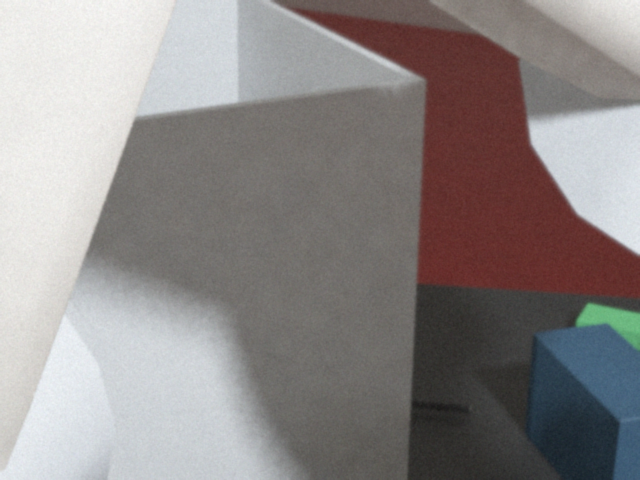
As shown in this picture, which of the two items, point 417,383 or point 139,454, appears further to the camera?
point 417,383

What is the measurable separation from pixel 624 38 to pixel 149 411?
323mm

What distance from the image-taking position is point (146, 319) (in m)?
0.579

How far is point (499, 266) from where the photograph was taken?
269.9cm

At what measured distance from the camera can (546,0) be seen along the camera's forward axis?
12.97 inches

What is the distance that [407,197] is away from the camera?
62.0cm

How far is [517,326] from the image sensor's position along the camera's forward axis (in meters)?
0.864

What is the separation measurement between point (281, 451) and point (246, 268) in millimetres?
101

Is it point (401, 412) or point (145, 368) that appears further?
point (401, 412)

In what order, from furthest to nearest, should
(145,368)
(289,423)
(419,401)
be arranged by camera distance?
(419,401), (289,423), (145,368)

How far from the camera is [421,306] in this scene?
2.915ft

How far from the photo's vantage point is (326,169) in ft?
1.948

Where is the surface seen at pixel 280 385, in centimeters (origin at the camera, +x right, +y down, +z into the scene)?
(-1.8, 6.8, 62.6)

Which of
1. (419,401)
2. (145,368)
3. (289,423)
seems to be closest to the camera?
(145,368)

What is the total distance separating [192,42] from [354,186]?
196 mm

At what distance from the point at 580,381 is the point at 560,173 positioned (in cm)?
30.5

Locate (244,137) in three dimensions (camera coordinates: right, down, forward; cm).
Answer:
(-3.2, -4.3, 56.9)

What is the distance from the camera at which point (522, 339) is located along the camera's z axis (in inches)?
33.37

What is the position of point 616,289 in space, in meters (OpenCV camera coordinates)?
(0.574, 0.096, 2.609)

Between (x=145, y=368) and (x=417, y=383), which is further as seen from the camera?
(x=417, y=383)

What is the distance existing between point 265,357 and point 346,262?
0.057 m

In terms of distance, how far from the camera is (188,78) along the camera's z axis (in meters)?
0.763

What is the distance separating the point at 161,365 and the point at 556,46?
295mm
